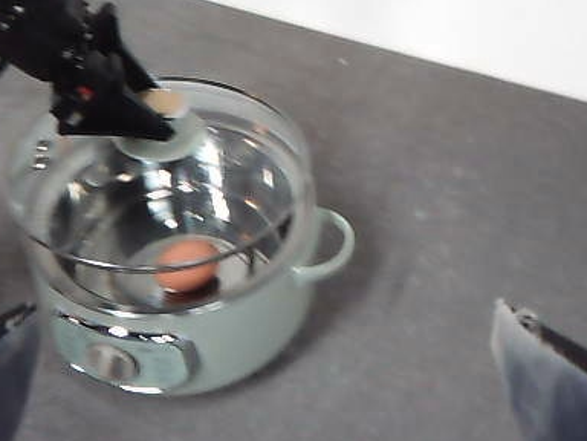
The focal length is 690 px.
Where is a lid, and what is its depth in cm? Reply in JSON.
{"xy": [179, 222], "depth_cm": 67.3}
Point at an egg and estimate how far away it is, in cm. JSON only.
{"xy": [188, 279], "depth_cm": 60.2}
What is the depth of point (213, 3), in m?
1.03
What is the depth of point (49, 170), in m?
0.59
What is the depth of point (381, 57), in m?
0.93
